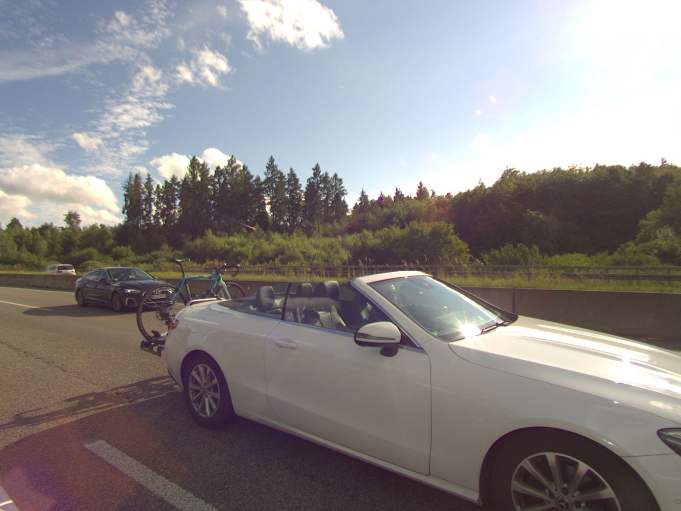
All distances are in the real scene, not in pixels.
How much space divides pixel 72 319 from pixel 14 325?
1.35 metres

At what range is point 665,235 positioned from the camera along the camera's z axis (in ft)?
198

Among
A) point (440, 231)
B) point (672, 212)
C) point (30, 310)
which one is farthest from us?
point (672, 212)

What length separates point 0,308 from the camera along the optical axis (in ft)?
48.2

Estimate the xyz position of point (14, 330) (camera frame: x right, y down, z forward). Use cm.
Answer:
(-768, 172, 955)

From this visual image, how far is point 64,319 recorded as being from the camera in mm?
11602

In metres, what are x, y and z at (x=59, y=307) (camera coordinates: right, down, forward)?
(-10.24, 1.83, 14.92)

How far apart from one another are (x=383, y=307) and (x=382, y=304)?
0.25 feet

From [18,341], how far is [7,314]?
6.34 m

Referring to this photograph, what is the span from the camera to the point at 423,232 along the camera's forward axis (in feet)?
121

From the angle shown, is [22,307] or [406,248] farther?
[406,248]

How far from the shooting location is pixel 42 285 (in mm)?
27030

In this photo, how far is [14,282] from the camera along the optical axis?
30815mm

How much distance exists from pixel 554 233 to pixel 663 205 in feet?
52.8

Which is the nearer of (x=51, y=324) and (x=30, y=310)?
(x=51, y=324)

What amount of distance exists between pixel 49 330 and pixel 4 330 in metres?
1.24

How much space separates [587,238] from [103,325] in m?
89.3

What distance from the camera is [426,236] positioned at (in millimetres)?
37733

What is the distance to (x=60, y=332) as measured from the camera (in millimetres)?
9185

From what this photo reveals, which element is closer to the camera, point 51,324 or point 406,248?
point 51,324

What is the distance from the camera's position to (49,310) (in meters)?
13.8

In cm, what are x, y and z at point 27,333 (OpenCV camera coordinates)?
(-701, 169, 909)

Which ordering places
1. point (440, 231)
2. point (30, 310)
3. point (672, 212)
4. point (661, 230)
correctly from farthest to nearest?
1. point (672, 212)
2. point (661, 230)
3. point (440, 231)
4. point (30, 310)
